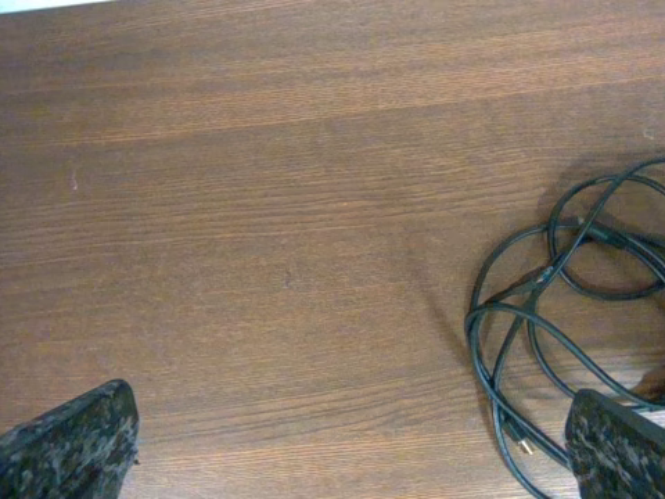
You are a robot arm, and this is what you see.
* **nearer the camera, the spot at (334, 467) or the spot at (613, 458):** the spot at (613, 458)
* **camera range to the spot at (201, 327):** 15.4 inches
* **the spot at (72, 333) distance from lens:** 15.8 inches
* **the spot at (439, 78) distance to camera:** 16.0 inches
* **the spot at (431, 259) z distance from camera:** 15.0 inches
